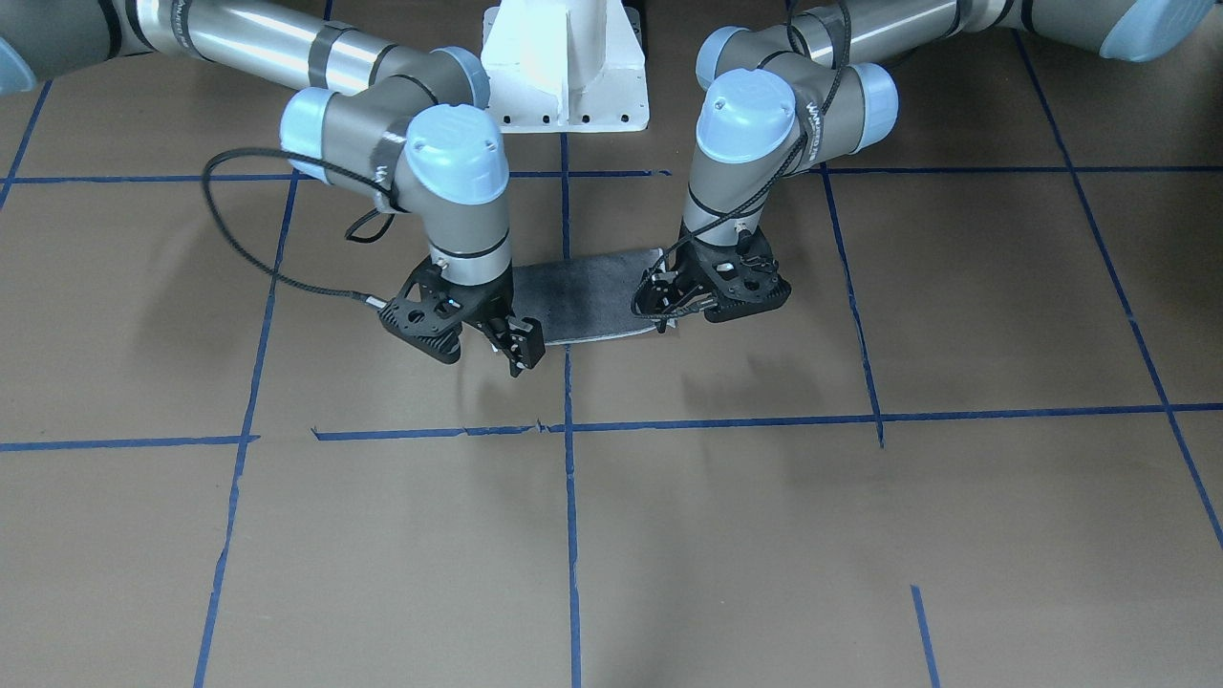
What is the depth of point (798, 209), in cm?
98.7
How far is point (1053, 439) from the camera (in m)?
0.853
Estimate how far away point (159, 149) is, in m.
0.979
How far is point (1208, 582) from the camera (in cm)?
78.4
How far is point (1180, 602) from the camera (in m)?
0.780
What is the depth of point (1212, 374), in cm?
90.2
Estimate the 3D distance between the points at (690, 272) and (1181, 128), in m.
0.986
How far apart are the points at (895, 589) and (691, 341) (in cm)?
38.5
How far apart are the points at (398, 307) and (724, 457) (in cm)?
43.7
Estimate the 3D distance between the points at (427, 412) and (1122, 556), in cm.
86.8
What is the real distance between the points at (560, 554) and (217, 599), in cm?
38.4
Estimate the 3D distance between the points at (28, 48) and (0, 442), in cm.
47.3
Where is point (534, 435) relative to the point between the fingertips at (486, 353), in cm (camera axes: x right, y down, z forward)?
5.1, 10.3, 4.5
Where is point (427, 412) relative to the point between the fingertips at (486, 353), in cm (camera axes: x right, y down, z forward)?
-8.5, 7.5, 5.2
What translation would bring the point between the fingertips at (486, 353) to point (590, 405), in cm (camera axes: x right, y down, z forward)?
12.0, 6.8, 6.3
